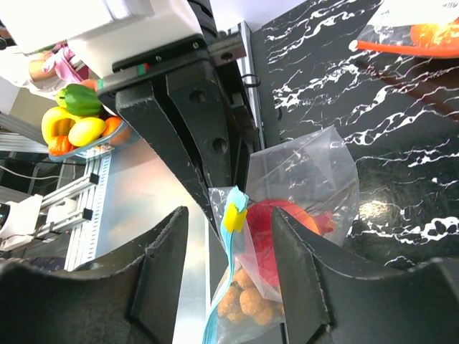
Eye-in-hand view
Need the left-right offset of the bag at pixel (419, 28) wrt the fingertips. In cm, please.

The left/right gap between the gripper fingers and the bag at pixel (419, 28) measures 26 centimetres to the right.

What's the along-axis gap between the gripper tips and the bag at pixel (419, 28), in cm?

In the gripper's forward direction, the gap from the tips to the bag at pixel (419, 28) measures 32 centimetres.

